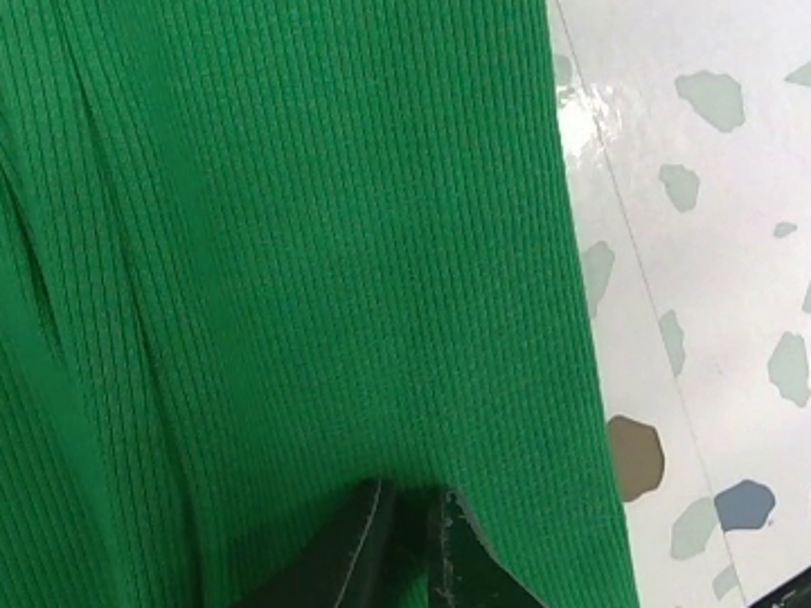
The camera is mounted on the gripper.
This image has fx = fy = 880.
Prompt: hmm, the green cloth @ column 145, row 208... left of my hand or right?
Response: Left

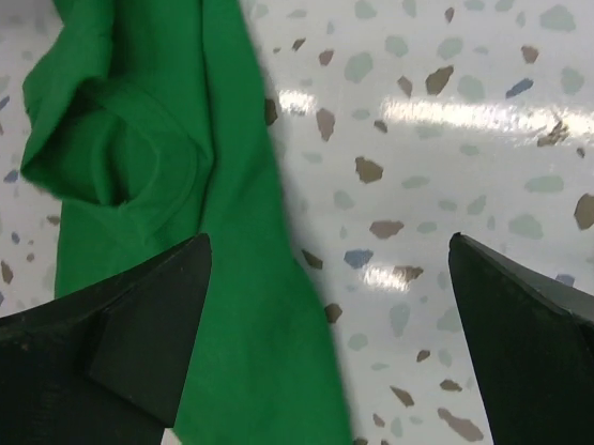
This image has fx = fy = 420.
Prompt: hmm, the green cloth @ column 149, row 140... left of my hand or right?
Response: Left

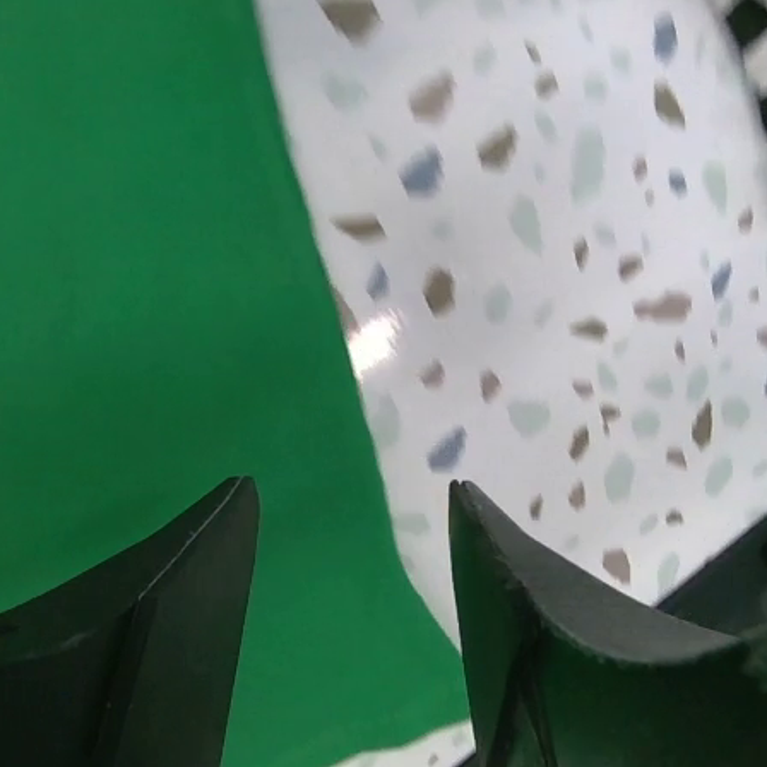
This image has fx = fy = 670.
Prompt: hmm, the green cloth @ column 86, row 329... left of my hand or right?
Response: Left

